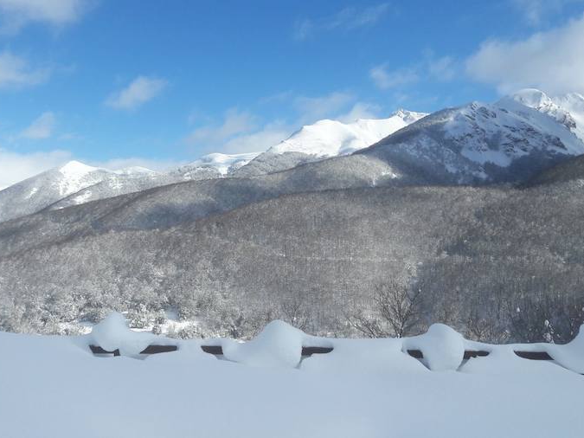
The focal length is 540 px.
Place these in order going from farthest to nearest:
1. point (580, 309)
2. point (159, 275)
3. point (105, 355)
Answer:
point (159, 275) → point (580, 309) → point (105, 355)

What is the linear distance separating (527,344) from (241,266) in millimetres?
46922

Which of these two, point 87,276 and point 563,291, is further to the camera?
point 87,276

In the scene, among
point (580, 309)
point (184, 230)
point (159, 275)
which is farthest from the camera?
point (184, 230)

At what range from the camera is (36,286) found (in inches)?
1868

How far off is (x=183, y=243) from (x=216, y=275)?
10246 millimetres

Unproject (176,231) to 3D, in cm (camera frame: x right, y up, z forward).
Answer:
(-1412, -154, 6553)

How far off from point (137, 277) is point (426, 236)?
3301cm

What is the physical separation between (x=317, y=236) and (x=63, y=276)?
28.4 metres

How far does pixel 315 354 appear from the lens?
5.58 m

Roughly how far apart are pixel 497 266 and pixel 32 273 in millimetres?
43608

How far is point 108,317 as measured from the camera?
593 cm

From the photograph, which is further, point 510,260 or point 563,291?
point 510,260

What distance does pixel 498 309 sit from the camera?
39.5 m

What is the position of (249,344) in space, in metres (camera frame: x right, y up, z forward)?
(-0.43, -1.27, 5.47)

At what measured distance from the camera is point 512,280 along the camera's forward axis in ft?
149

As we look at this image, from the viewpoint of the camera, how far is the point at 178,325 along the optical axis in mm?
38126

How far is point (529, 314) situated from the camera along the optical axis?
111ft

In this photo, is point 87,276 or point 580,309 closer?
point 580,309

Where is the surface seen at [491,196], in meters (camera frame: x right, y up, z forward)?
(27.35, 3.03, 75.39)

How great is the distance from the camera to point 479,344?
5995 mm

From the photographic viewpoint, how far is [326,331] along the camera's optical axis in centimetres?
3687

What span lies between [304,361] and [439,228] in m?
62.5
